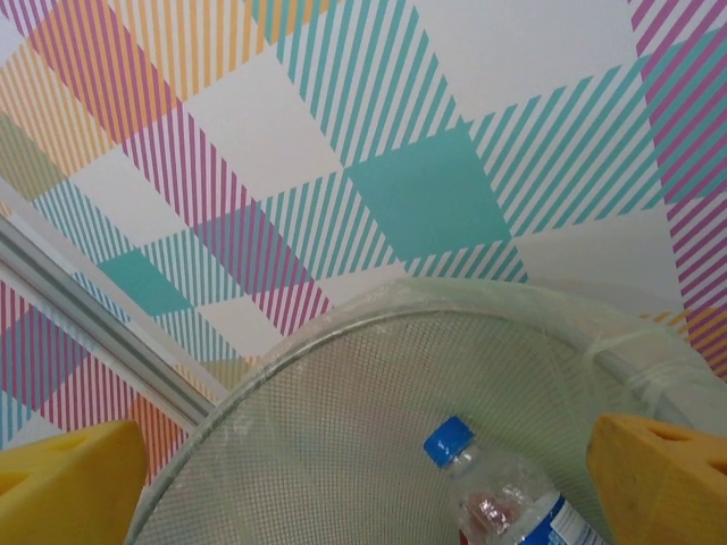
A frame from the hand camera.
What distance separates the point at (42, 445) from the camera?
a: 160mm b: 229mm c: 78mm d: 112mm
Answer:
c
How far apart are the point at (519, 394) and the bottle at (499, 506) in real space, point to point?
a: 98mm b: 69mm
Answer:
b
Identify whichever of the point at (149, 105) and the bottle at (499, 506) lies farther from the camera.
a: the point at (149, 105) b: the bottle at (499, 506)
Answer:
a
